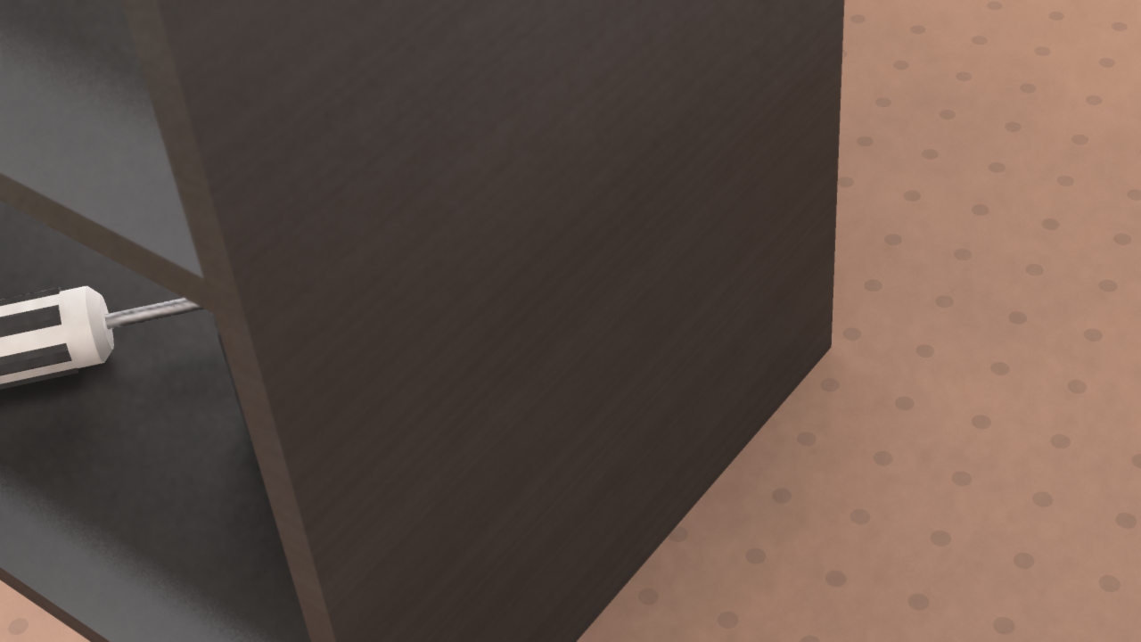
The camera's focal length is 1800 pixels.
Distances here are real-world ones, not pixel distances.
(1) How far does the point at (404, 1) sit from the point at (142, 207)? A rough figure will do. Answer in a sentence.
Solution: The direct distance between the point at (142, 207) and the point at (404, 1) works out to 55 millimetres.
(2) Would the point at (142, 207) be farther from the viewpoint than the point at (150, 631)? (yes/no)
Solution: No.
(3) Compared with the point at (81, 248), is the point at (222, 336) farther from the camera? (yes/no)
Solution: No.
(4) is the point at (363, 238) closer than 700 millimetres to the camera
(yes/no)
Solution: Yes.
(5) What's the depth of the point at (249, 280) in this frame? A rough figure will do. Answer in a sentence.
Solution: The estimated depth of the point at (249, 280) from the camera is 272 millimetres.
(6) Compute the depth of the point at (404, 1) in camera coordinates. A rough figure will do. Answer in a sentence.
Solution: The distance between the camera and the point at (404, 1) comes out to 277 millimetres.
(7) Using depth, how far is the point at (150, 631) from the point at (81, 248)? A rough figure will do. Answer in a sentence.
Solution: The vector from the point at (150, 631) to the point at (81, 248) has a length of 145 millimetres.
